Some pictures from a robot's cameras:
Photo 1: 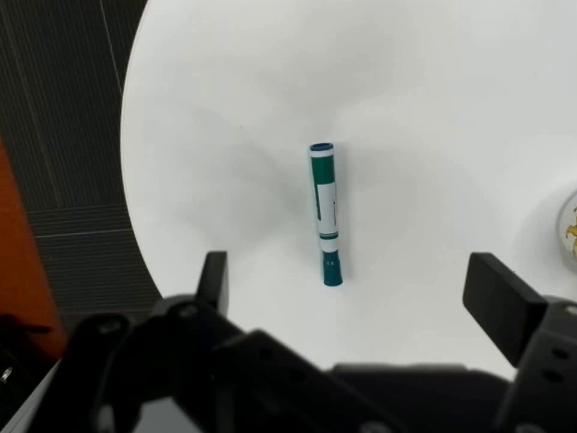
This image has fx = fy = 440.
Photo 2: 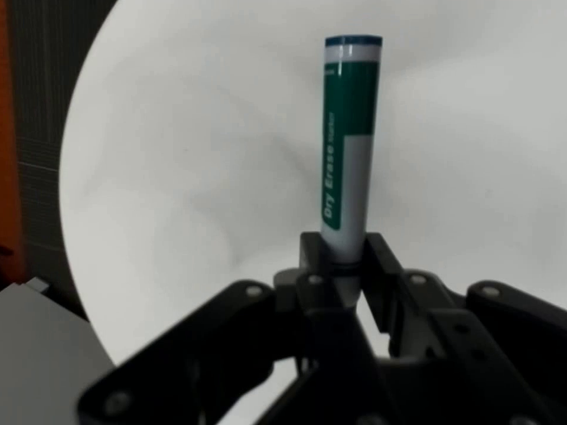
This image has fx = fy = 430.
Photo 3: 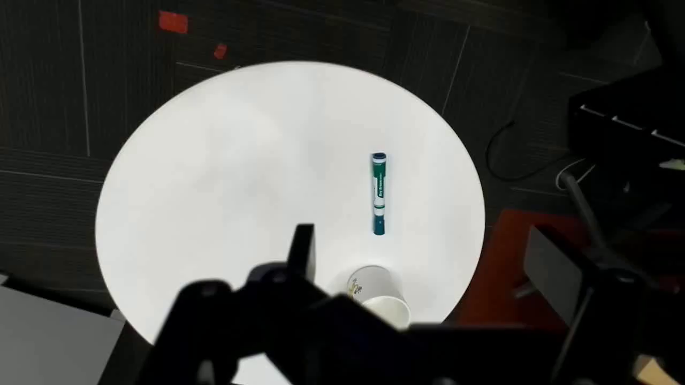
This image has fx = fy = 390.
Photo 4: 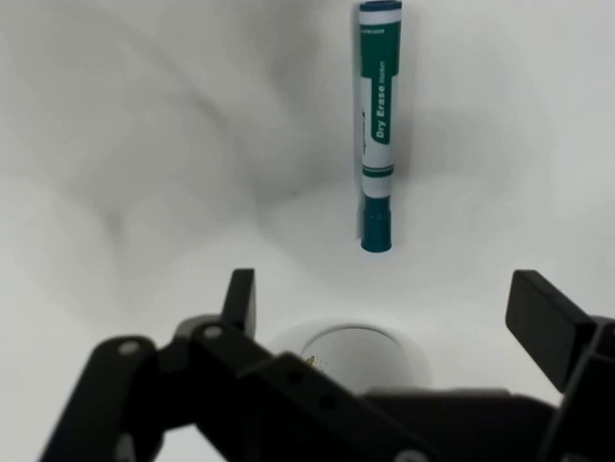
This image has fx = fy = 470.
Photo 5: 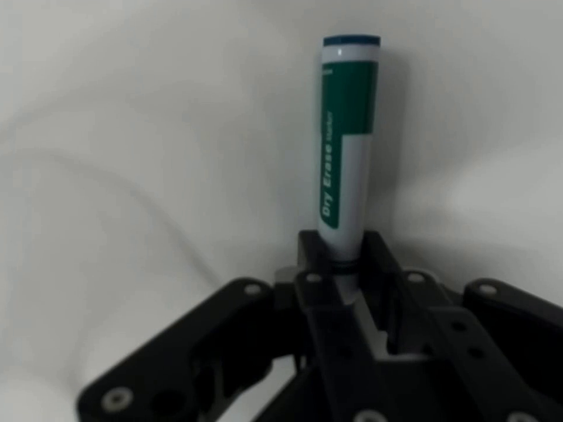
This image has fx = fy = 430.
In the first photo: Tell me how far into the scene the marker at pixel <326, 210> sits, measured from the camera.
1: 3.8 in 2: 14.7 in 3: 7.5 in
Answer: 2: 14.7 in
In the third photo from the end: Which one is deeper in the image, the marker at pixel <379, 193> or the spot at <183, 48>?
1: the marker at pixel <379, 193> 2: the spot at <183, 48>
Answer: 2: the spot at <183, 48>
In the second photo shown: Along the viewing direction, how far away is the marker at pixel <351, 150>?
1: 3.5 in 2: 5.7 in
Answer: 2: 5.7 in
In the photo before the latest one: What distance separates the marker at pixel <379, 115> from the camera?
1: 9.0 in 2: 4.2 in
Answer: 1: 9.0 in
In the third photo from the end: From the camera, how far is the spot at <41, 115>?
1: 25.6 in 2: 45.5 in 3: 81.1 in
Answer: 2: 45.5 in
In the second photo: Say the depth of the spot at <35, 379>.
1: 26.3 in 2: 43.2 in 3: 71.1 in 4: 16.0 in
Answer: 2: 43.2 in
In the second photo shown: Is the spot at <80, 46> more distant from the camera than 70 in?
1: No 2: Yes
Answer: 1: No
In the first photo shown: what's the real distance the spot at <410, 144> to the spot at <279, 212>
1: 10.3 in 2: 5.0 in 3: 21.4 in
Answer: 2: 5.0 in
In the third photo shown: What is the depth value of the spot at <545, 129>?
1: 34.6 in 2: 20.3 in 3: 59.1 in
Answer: 3: 59.1 in
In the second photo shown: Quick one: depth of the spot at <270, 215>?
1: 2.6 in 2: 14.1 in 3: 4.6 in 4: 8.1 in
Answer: 2: 14.1 in
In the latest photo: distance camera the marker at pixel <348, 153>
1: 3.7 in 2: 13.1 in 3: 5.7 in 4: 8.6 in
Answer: 3: 5.7 in
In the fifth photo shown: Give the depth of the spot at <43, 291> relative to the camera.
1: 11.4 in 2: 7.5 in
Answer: 2: 7.5 in
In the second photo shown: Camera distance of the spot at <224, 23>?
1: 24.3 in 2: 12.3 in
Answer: 2: 12.3 in
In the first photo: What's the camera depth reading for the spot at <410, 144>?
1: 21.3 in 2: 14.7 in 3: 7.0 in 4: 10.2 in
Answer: 2: 14.7 in
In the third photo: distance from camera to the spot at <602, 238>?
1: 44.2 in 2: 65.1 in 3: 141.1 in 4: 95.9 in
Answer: 2: 65.1 in
